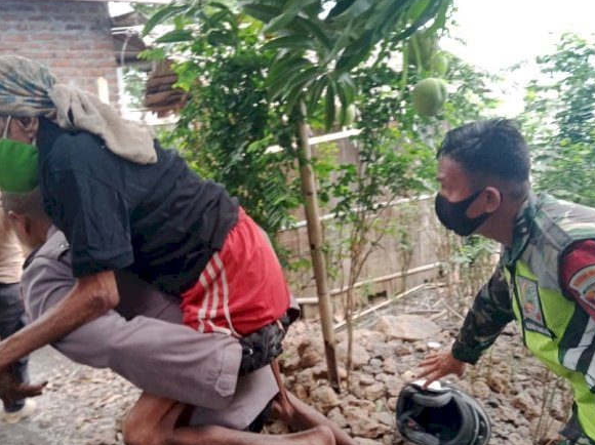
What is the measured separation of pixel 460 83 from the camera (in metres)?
3.42

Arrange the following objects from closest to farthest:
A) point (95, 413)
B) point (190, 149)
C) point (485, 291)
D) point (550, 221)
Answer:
point (550, 221)
point (485, 291)
point (190, 149)
point (95, 413)

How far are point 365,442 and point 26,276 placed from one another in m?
1.80

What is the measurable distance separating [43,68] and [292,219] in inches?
61.1

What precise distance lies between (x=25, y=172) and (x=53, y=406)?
2.98m

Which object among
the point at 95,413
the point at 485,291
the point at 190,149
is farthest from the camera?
the point at 95,413

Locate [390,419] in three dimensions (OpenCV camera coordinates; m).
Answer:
(0.48, 1.03, 3.24)

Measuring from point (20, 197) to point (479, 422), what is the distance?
83.7 inches

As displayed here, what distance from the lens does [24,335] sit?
178 cm

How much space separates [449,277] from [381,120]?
191 cm

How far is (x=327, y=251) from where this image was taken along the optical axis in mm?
3440

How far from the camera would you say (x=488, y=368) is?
3.74 metres

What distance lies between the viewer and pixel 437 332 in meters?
4.59

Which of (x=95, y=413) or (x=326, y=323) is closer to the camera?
(x=326, y=323)

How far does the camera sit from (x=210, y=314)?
1.91m

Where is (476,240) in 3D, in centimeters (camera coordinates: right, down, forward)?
(106, 11, 371)

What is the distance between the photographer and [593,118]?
331 centimetres

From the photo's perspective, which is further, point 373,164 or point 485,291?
point 373,164

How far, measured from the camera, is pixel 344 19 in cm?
154

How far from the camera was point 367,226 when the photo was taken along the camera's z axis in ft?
11.3

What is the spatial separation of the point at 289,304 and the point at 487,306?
0.77 metres

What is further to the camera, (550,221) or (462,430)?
(462,430)

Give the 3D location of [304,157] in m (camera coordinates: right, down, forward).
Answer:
(0.03, -0.32, 3.08)
